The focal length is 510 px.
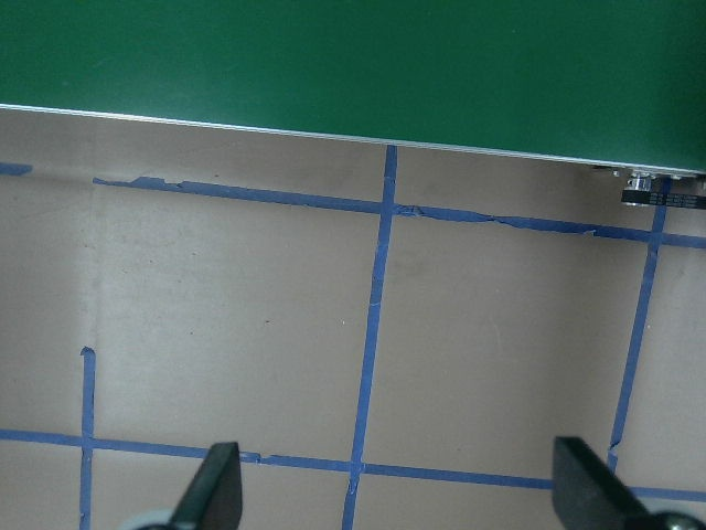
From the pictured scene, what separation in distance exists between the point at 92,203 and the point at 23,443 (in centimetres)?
23.2

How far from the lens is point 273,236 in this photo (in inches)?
17.48

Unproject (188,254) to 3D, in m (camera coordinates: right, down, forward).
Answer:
(-0.145, -0.009, 0.445)

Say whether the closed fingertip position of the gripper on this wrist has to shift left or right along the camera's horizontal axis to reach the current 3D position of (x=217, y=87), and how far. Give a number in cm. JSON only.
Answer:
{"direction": "left", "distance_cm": 10.7}

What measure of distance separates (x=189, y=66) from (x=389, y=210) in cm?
19.2

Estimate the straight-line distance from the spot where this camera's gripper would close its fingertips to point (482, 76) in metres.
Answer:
0.28

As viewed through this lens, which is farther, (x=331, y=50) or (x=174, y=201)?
(x=174, y=201)

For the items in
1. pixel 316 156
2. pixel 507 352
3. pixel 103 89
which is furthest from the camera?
pixel 507 352

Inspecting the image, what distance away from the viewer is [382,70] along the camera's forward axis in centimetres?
35.6

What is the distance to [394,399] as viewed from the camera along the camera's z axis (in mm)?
467

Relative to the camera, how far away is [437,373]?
18.29 inches

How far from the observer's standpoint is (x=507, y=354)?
1.519 ft

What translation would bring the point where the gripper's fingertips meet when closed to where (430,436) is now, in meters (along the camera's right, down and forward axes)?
(0.058, 0.101, 0.313)

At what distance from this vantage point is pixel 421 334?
0.46 metres

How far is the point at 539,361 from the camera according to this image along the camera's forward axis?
464 mm

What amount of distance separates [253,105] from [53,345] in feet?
0.94

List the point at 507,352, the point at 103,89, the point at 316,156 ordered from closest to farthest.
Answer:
the point at 103,89, the point at 316,156, the point at 507,352

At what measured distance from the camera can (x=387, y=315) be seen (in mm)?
456

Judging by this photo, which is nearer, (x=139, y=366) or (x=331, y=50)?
(x=331, y=50)

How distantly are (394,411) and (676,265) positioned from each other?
0.928 ft

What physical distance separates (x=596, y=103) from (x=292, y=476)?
1.320ft

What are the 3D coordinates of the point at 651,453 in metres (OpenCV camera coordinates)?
(0.278, 0.177, 0.480)

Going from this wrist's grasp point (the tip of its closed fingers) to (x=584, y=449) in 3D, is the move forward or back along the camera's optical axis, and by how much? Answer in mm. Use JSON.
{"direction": "back", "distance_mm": 26}

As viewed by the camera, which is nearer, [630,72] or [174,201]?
[630,72]

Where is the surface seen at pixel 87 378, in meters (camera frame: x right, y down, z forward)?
(-0.240, 0.102, 0.460)

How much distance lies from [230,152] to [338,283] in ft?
0.47

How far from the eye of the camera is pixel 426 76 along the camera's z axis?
1.173 feet
